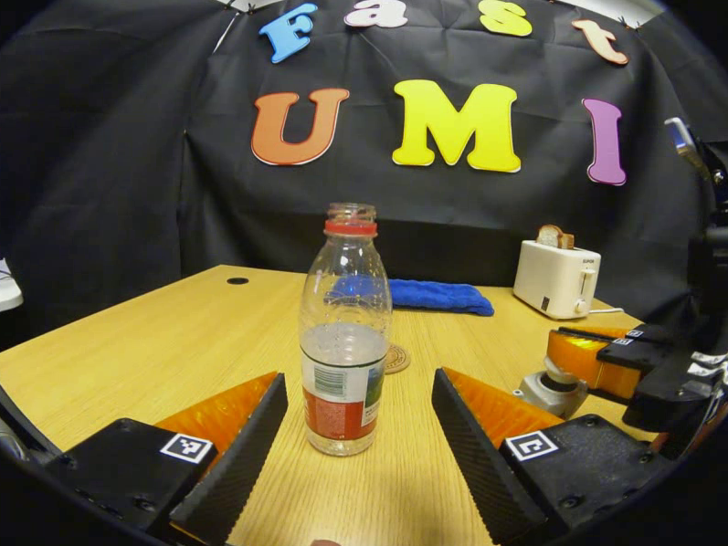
**Need depth of point (308, 154) from the camera.**
71.8 centimetres

**Camera-to-point (223, 461) range?**
6.7 centimetres

**How far off is point (428, 413) from point (308, 154)?**
72.9 centimetres

**Does point (428, 413) sit beyond the 20 centimetres mark from the camera? Return a boolean.**
true

**Tell me whether point (394, 456) is closer to the camera than point (473, 49). Return a boolean.**
true

**What depth does the camera see point (195, 414) at?**
9.3 centimetres

**Estimate the camera's range to point (515, 98).**
61.1 centimetres

